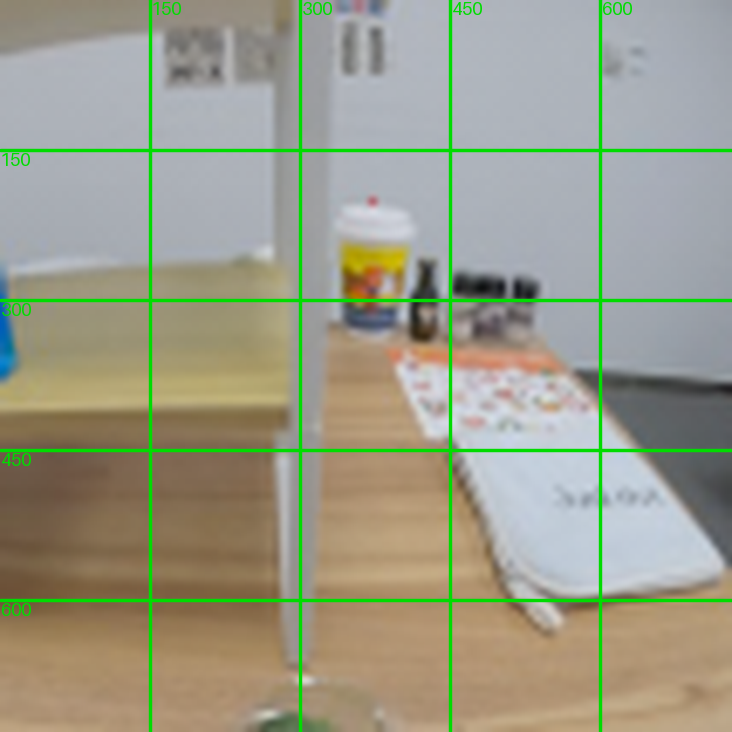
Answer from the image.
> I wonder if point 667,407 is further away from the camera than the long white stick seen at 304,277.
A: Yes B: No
A: Yes
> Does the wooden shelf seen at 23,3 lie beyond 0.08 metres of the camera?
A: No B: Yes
B: Yes
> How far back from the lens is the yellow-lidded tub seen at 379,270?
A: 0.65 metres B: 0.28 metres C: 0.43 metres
A: 0.65 metres
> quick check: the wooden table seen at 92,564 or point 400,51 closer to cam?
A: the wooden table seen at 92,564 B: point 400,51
A: the wooden table seen at 92,564
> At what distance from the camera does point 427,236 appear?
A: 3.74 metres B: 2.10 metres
B: 2.10 metres
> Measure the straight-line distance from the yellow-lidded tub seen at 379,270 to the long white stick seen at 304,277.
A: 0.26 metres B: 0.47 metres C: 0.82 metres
B: 0.47 metres
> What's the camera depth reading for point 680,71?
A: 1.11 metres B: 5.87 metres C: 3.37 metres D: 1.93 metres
D: 1.93 metres
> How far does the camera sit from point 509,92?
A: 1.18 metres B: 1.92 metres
B: 1.92 metres
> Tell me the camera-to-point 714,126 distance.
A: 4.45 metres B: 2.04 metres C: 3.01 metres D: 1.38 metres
B: 2.04 metres
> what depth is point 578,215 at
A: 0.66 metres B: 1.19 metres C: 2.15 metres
C: 2.15 metres
